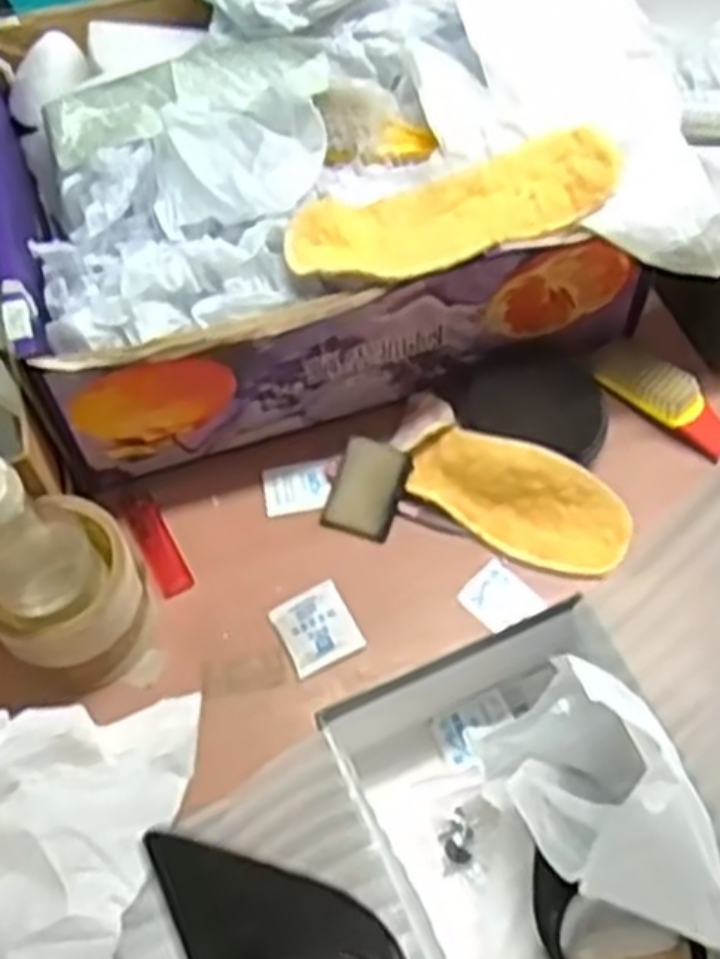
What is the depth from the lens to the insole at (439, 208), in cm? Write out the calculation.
Opposite edges: (285, 261), (621, 165)
True span parallel to the image plane ~ 20.7 cm
Span in the image = sqrt((621 - 285)**2 + (261 - 165)**2) = 349 px
Focal length ~ 1100 px
Depth = focal length * true span / span in the image = 1100 * 20.7 / 349 = 65.2 cm
